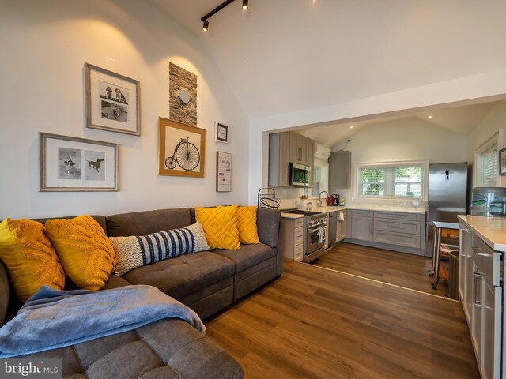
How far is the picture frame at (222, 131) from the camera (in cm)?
314.6
